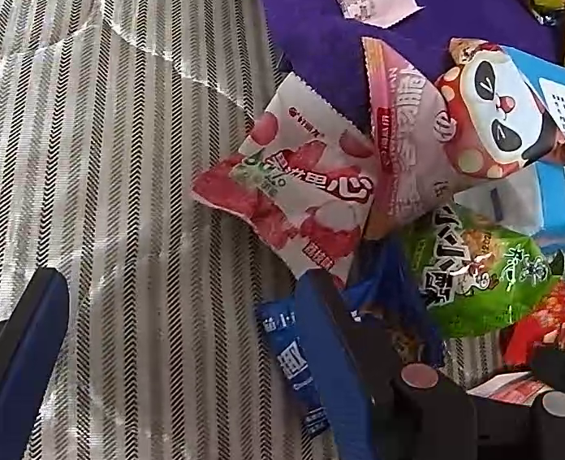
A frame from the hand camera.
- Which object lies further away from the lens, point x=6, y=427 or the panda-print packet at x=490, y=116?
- Of point x=6, y=427 and the panda-print packet at x=490, y=116, the more distant from the viewpoint is the panda-print packet at x=490, y=116.
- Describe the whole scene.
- Several colourful snack packets are piled on the right side of a striped, quilted cloth, with some purple fabric behind them. The left side of the cloth is mostly bare, and two dark gripper fingers reach in from the bottom.
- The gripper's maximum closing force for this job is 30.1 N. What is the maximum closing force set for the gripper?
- 30.1 N
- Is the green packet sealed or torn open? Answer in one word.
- Sealed
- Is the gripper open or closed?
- The gripper is open.
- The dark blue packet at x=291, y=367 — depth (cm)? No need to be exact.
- From the look of it, the dark blue packet at x=291, y=367 is 17 centimeters from the camera.
